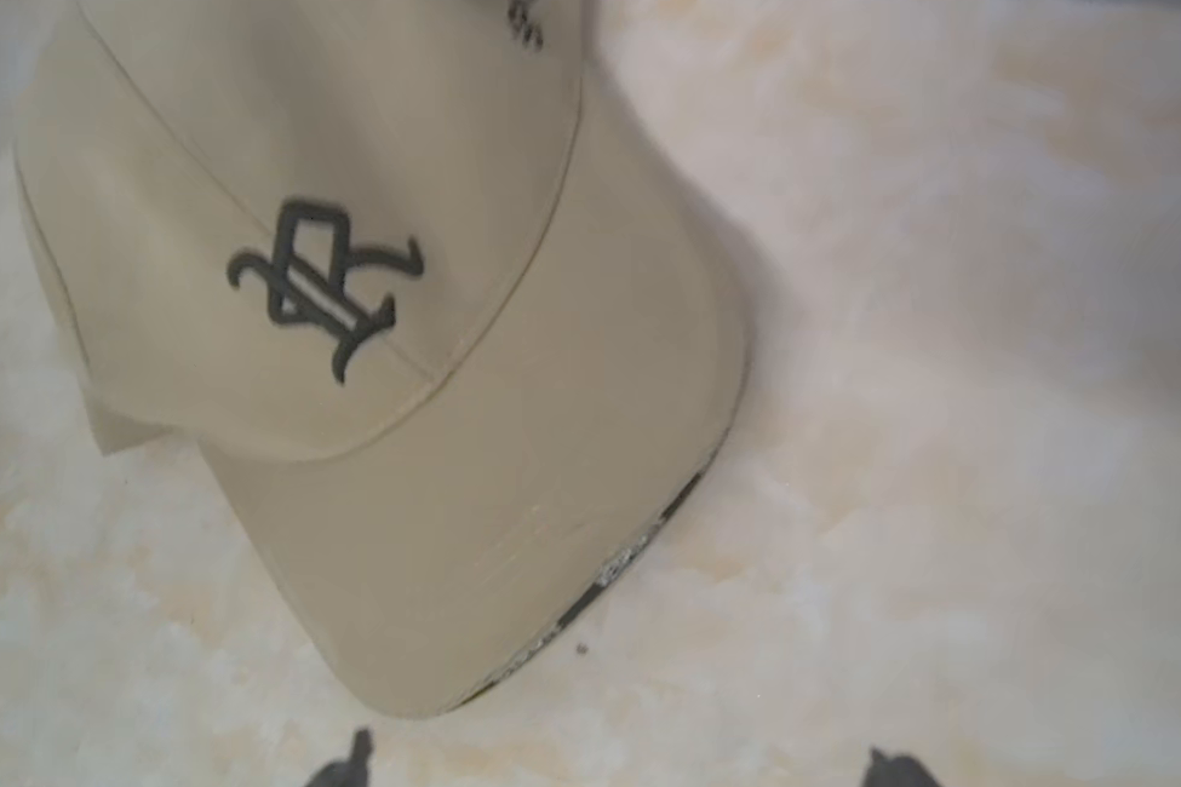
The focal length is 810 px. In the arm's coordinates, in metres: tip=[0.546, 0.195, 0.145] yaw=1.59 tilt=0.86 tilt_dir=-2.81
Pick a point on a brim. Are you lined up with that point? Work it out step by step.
Brim: pixel (440, 543)
Spot straight below the gripper: (789, 695)
Error right in the image ≈ -0.092 m
Error up in the image ≈ 0.035 m
Image right, in the arm's axes = (cos(yaw), sin(yaw)) = (cos(1.59), sin(1.59)) = (-0.019, 1.000)
Image up, in the arm's axes = (-sin(yaw), cos(yaw)) = (-1.000, -0.019)
Move = error right × image right + error up × image up = -0.092 × (-0.019, 1.000) + 0.035 × (-1.000, -0.019) = (-0.033, -0.093) m
New position = tip + move = (0.546, 0.195) + (-0.033, -0.093) = (0.513, 0.102) m
Length of the move = √((-0.033)² + (-0.093)²) = 0.099 m
Lined up (within 0.02 m)? 0.099 ≥ 0.02, so no
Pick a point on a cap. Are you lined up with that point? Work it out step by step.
Cap: pixel (384, 265)
Spot straight below the gripper: (789, 695)
Error right in the image ≈ -0.096 m
Error up in the image ≈ 0.100 m
Image right, in the arm's axes = (cos(yaw), sin(yaw)) = (cos(1.59), sin(1.59)) = (-0.019, 1.000)
Image up, in the arm's axes = (-sin(yaw), cos(yaw)) = (-1.000, -0.019)
Move = error right × image right + error up × image up = -0.096 × (-0.019, 1.000) + 0.100 × (-1.000, -0.019) = (-0.098, -0.098) m
New position = tip + move = (0.546, 0.195) + (-0.098, -0.098) = (0.448, 0.097) m
Length of the move = √((-0.098)² + (-0.098)²) = 0.139 m
Lined up (within 0.02 m)? 0.139 ≥ 0.02, so no
